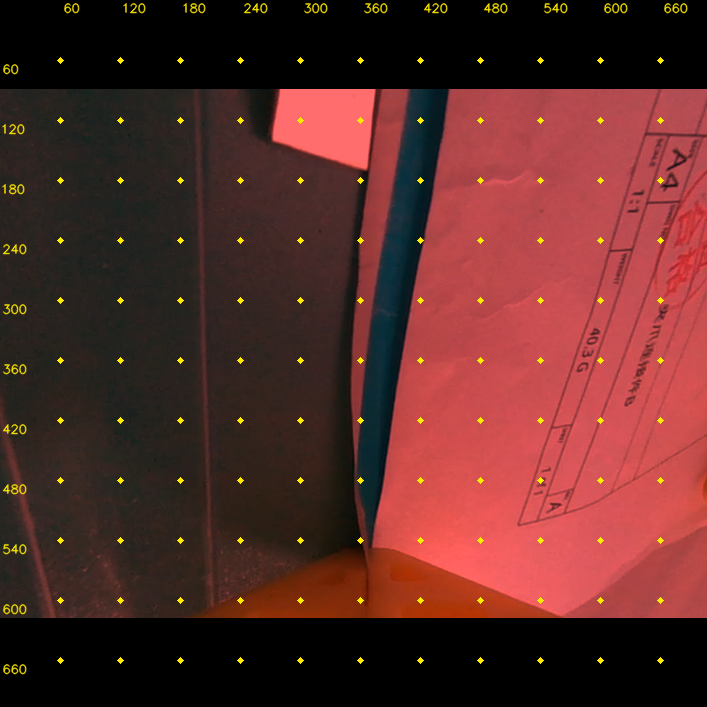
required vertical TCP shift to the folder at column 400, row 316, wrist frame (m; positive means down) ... -0.051
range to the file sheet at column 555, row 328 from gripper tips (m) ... 0.053
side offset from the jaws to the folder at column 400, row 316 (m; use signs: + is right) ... 0.004
